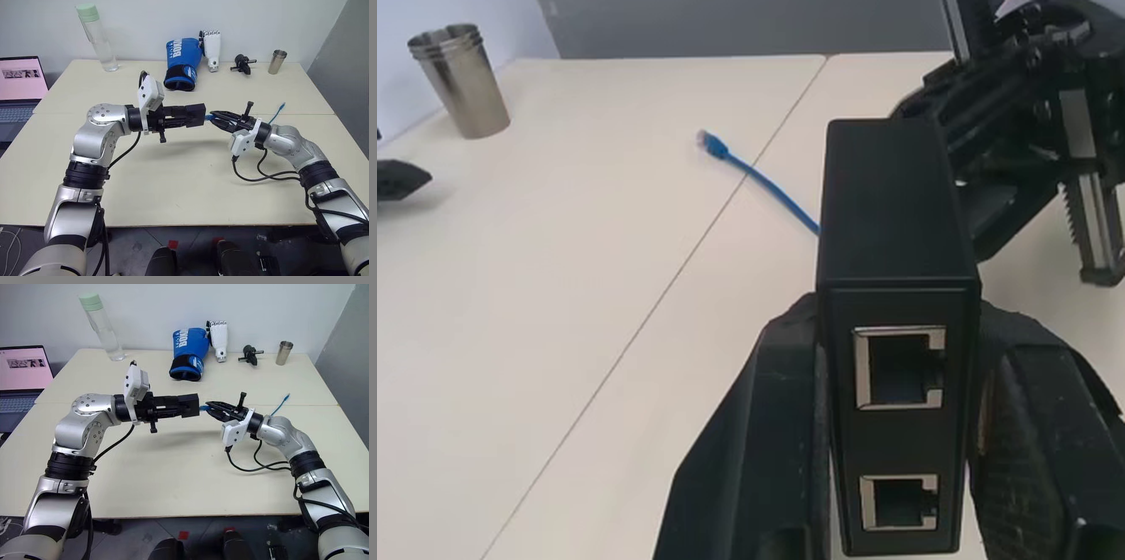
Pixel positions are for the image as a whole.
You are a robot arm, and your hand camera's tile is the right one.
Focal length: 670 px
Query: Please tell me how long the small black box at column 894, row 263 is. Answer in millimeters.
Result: Based on the photo, the length of the small black box at column 894, row 263 is estimated at 73 mm.
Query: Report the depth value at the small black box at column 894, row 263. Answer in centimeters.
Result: The small black box at column 894, row 263 appears at a camera distance of 8.4 cm.
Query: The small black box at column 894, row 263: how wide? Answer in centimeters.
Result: From the image, the width of the small black box at column 894, row 263 is estimated at 2.0 cm.
